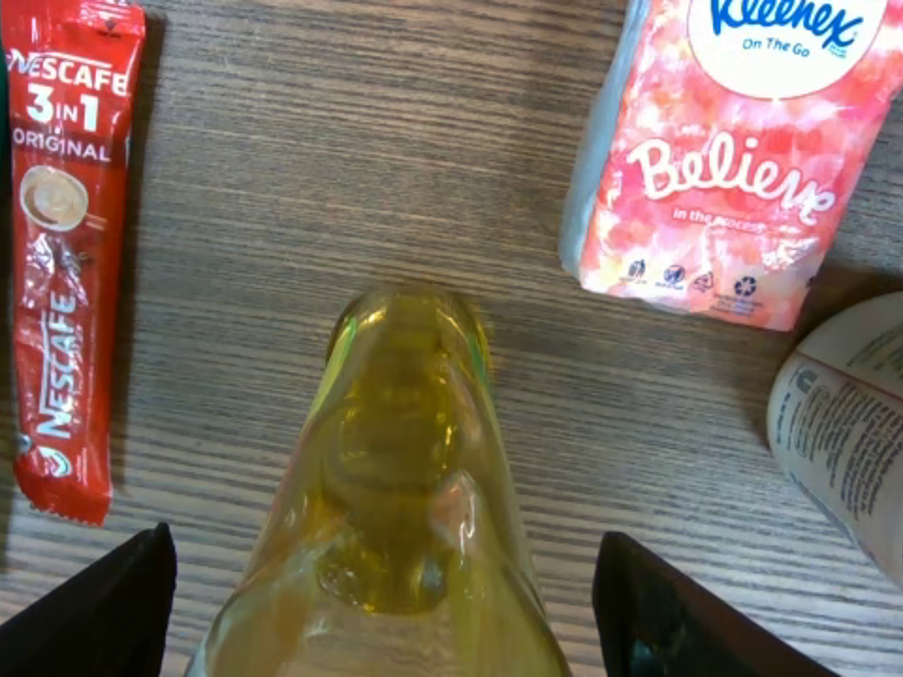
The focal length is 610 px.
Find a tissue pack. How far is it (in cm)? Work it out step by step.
Pixel: (749, 151)
Endpoints: (603, 90), (856, 180)
Apparent size = √((856 - 603)² + (180 - 90)²) = 269 px
Physical size ≈ 5.7 cm
Depth = focal length · physical size / apparent size = 610 · 5.7 / 269 = 12.9 cm
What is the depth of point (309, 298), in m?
0.176
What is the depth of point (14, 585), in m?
0.222
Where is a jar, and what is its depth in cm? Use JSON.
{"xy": [888, 442], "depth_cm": 12.7}
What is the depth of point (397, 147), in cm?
16.1
